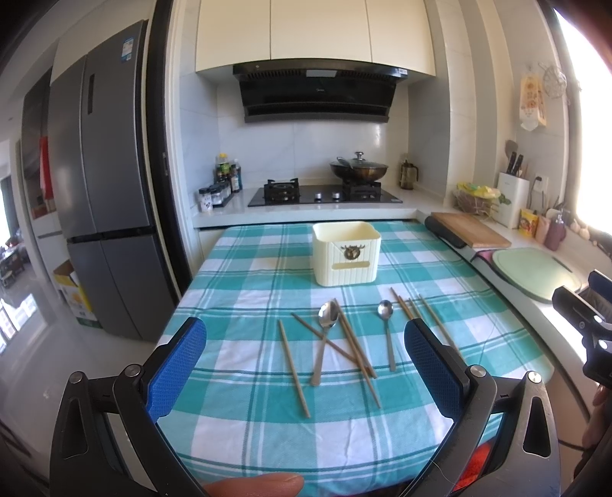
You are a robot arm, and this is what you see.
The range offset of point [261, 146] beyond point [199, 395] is 105.9 centimetres.
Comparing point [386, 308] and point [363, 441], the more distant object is point [386, 308].
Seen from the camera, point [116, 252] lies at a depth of 94.5 centimetres.
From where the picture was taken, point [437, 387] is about 7.2 centimetres away.
